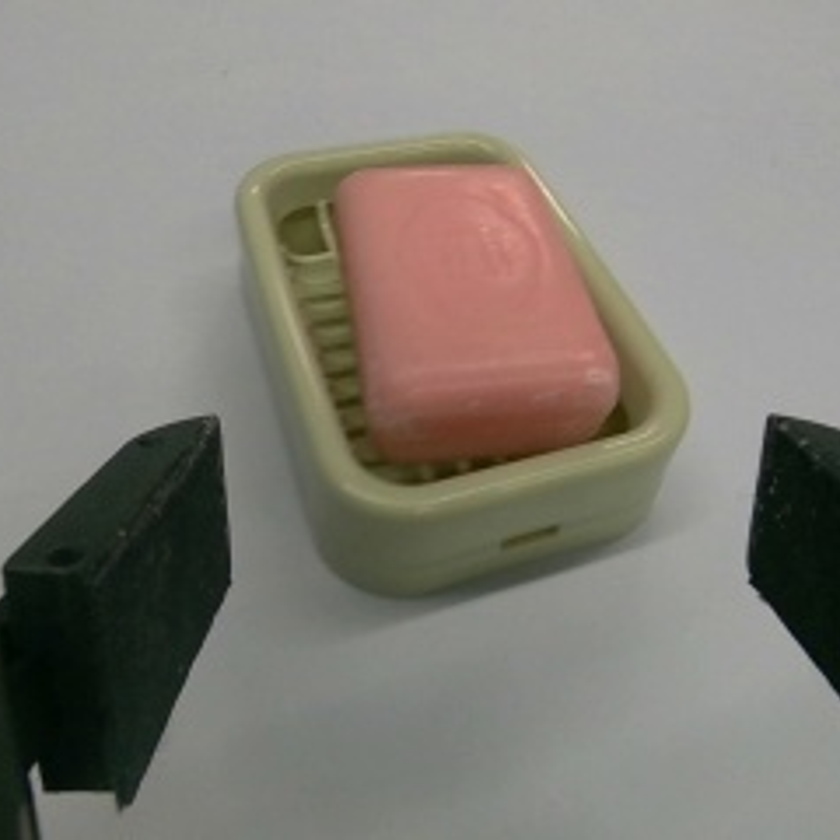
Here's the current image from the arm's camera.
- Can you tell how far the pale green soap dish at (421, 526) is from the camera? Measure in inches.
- 5.9 in
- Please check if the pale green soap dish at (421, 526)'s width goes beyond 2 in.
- yes
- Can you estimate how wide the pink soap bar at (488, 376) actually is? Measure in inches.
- 2.0 in
